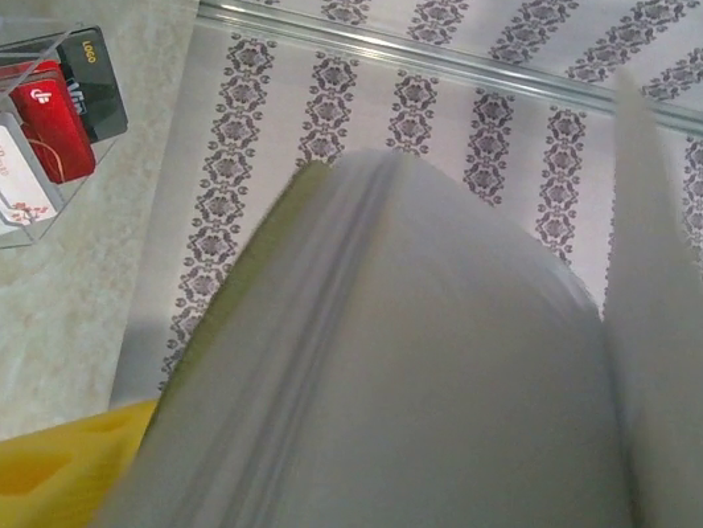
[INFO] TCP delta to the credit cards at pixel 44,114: 21.1 centimetres left; 0.6 centimetres up; 22.7 centimetres forward
